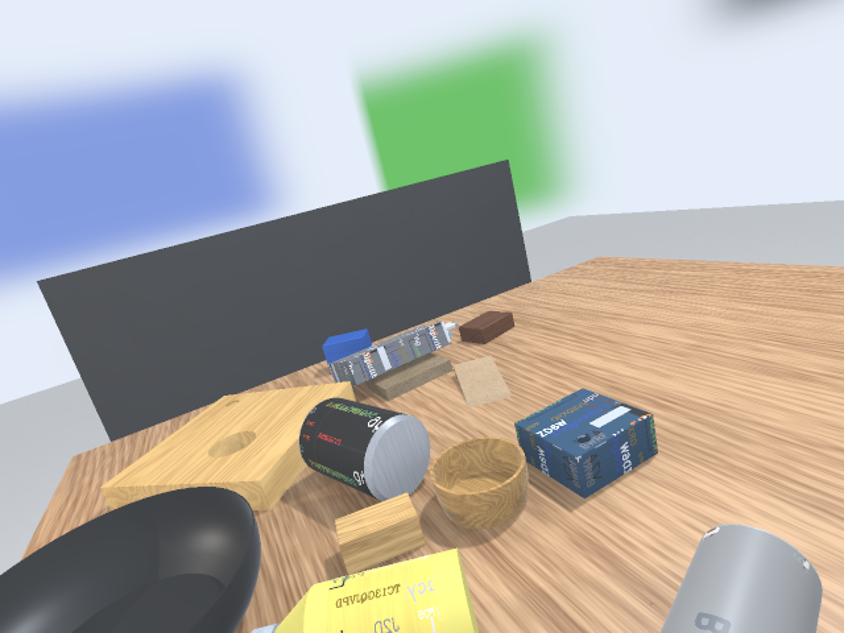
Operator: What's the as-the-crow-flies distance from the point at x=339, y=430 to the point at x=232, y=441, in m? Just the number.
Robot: 0.204
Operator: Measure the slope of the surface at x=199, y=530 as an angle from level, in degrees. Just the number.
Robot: 53
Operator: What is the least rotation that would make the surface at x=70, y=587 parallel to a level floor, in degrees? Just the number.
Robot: 51
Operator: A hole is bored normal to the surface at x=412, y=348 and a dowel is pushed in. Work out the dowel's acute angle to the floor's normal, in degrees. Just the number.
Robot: 75
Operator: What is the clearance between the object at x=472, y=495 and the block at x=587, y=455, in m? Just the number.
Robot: 0.016
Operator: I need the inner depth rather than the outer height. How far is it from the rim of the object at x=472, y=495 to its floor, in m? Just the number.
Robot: 0.031
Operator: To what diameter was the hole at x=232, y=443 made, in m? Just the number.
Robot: 0.052
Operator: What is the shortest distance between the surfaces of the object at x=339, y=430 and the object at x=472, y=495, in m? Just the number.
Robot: 0.022
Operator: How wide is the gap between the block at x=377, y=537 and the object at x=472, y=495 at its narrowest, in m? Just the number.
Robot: 0.020
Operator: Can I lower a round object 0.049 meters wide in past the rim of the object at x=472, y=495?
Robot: Yes.
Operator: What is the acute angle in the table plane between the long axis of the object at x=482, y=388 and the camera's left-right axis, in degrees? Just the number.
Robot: 85
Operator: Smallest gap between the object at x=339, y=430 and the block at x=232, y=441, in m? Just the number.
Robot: 0.026
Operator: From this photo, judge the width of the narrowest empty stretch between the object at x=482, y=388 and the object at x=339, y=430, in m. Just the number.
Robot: 0.112
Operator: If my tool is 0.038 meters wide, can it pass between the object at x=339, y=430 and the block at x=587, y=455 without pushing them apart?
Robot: Yes.
